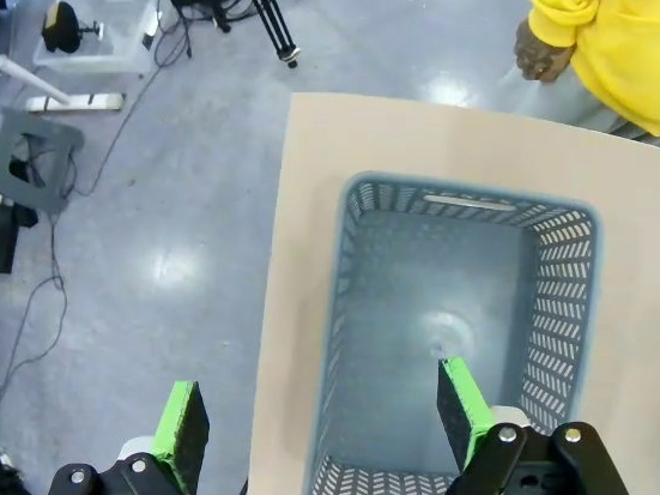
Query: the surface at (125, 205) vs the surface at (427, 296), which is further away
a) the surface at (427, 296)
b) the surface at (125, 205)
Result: b
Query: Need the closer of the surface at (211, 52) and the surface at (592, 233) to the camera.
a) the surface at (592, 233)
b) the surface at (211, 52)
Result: a
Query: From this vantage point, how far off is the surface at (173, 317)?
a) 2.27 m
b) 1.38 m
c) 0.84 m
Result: b
